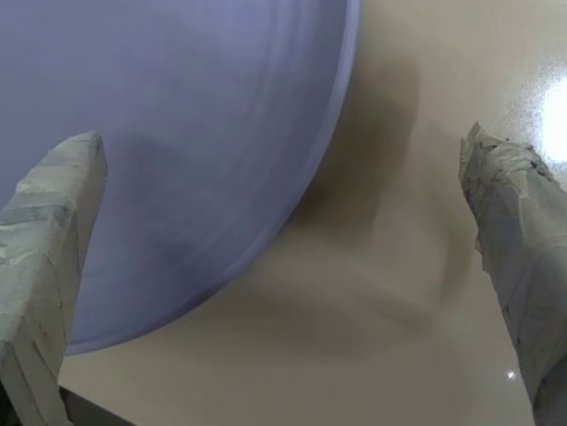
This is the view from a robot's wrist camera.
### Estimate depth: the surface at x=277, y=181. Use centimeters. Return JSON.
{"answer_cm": 15.8}

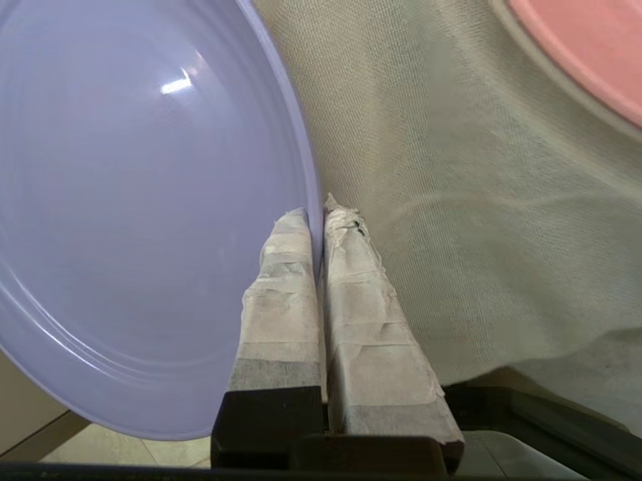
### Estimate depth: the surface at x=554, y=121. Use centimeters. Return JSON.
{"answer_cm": 12.0}

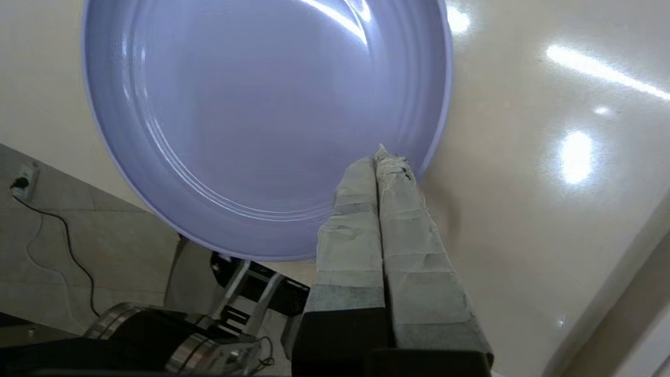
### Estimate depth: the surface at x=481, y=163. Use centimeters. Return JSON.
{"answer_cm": 19.9}

